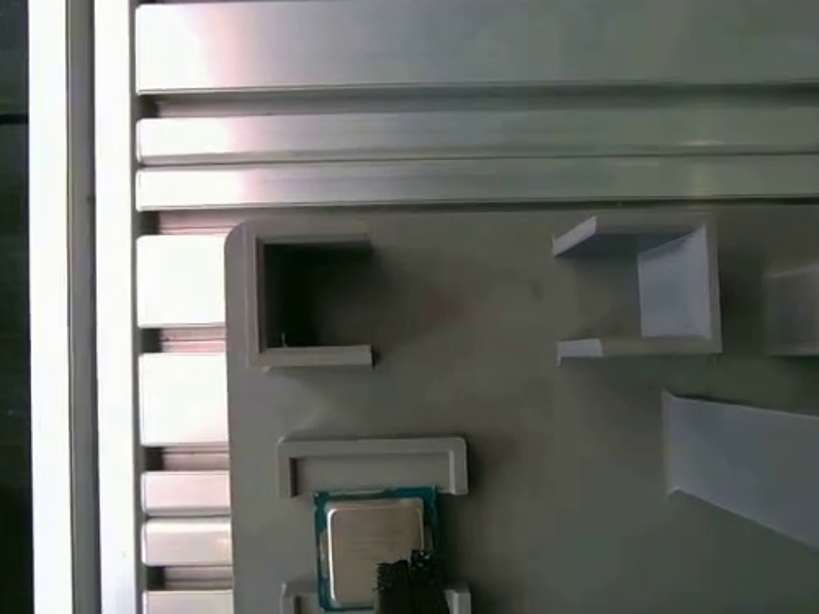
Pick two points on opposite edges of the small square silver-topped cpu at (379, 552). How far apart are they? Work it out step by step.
True size ≈ 2.7 cm
Edge pixels: (323, 555), (411, 551)
Size in the image = sqrt((411 - 323)^2 + (555 - 551)^2) = 88 px
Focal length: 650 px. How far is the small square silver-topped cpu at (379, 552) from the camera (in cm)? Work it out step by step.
Distance from the camera = focal length * true size / size in the image = 650 * 2.7 / 88 = 19.9 cm
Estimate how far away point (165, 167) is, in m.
0.220
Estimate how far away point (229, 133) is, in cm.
22.0
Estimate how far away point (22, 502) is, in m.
1.058
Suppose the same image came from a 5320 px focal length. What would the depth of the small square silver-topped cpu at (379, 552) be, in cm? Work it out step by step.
Distance from the camera = focal length * true size / size in the image = 5320 * 2.7 / 88 = 163.2 cm
